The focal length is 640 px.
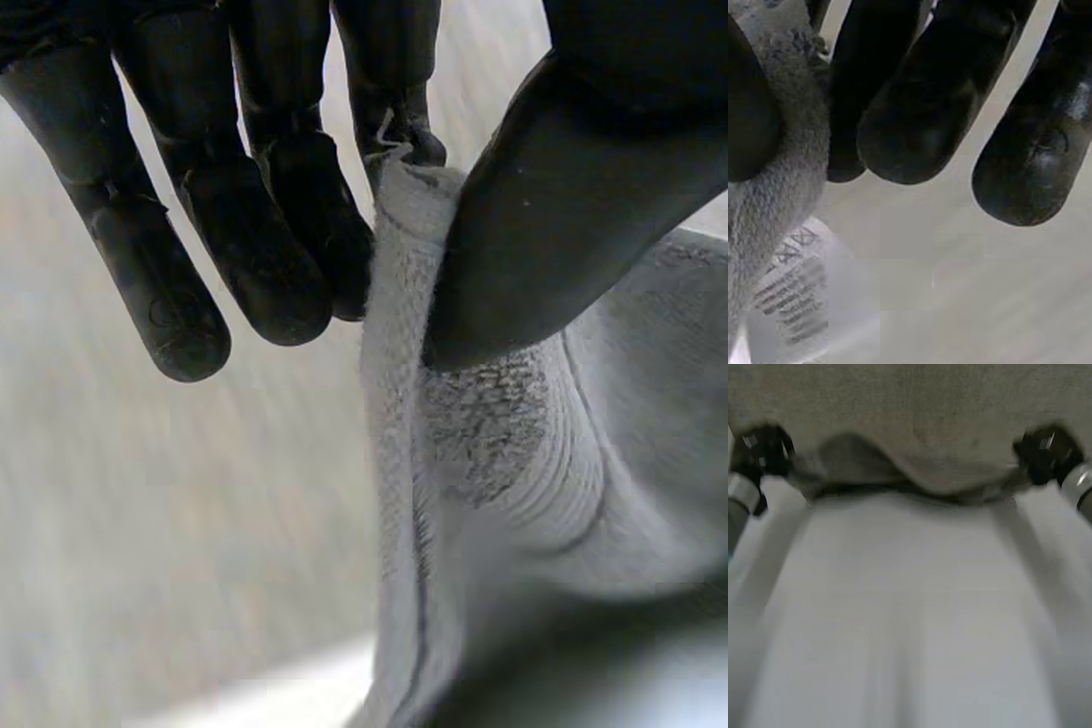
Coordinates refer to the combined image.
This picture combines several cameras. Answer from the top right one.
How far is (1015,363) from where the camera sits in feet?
1.601

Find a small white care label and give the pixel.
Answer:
[796, 298]

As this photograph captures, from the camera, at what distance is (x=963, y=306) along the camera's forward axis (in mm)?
503

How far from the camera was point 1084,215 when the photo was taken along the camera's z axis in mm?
494

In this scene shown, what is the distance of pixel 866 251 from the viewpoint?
1.729 feet

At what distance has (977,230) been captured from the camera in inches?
20.07

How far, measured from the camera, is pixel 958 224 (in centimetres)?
51.4

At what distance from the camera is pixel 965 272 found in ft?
1.663

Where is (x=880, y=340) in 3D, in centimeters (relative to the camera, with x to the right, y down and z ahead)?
(-2.4, 12.9, 51.3)

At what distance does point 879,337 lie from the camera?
51.4 cm
